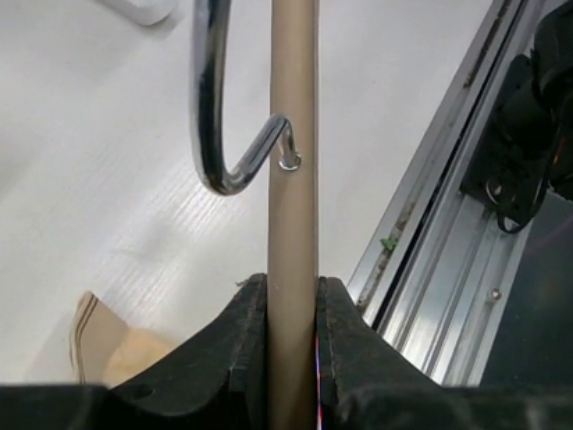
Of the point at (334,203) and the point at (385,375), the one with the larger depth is the point at (334,203).
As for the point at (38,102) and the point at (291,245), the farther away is the point at (38,102).
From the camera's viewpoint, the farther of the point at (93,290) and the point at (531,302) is the point at (531,302).
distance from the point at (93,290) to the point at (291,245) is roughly thirty centimetres
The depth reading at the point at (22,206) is thirty-nine centimetres.
